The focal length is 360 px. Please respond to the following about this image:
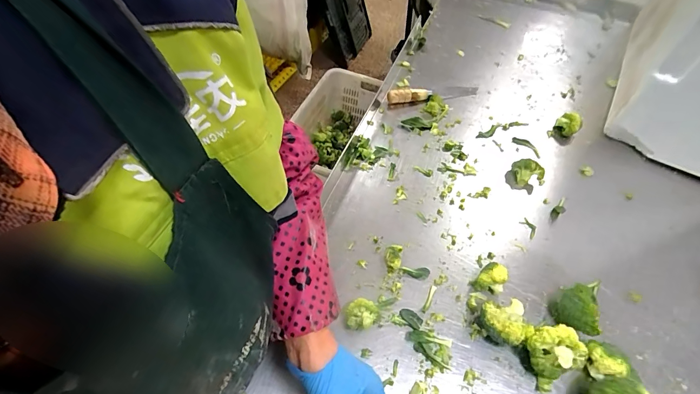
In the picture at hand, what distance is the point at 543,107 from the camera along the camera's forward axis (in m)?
0.761

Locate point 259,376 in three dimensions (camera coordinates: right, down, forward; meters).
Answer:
(-0.112, 0.224, 0.451)

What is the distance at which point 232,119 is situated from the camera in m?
0.208

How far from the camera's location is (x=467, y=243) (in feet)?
1.877

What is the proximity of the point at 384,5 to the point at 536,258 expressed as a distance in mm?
2110

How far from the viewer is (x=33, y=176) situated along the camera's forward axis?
121 millimetres

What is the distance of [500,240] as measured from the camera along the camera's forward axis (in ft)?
1.897

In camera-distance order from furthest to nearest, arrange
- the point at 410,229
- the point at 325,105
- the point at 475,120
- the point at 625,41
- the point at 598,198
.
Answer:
the point at 325,105, the point at 625,41, the point at 475,120, the point at 598,198, the point at 410,229

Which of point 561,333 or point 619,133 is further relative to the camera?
point 619,133

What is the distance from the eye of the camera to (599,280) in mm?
554

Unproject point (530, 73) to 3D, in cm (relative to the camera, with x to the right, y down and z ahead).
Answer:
(40.1, -27.4, 80.2)

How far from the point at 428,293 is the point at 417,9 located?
1.373 meters

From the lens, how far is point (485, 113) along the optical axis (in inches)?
29.20

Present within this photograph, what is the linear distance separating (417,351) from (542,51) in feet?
2.384

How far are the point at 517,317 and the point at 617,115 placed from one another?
19.24 inches

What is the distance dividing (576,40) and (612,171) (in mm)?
429

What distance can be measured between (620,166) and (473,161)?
0.288 meters

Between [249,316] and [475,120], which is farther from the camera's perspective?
[475,120]

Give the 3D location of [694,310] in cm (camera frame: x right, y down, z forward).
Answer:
(50.2, 16.6, 52.6)

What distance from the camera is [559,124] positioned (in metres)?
0.717

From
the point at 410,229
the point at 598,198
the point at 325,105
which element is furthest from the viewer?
the point at 325,105

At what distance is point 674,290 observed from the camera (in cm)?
54.3
